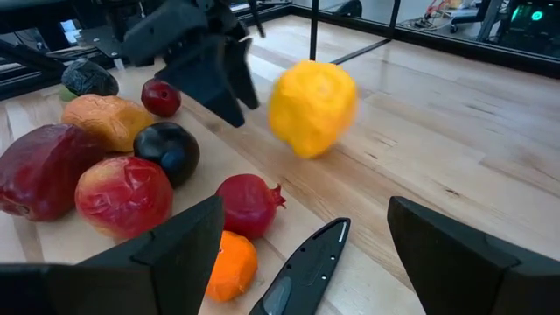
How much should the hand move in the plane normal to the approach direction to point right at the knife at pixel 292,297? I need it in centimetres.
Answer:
0.3 centimetres left and 7.8 centimetres down.
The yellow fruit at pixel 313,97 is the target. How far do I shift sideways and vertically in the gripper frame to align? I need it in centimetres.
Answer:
1.6 centimetres right and 2.2 centimetres up.
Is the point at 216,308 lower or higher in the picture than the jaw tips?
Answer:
Lower.
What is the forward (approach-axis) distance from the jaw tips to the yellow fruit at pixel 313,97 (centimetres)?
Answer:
13.7 centimetres.
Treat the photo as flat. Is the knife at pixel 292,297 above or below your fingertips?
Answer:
Below.
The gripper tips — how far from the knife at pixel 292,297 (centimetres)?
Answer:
8.5 centimetres.
